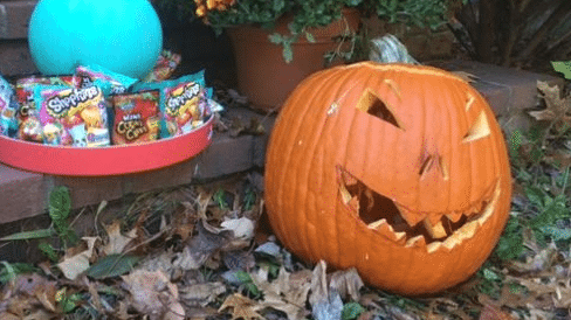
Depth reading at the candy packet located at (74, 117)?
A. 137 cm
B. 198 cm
A. 137 cm
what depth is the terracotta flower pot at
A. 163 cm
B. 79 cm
A. 163 cm
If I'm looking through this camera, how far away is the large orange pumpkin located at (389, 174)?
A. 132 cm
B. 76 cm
A. 132 cm
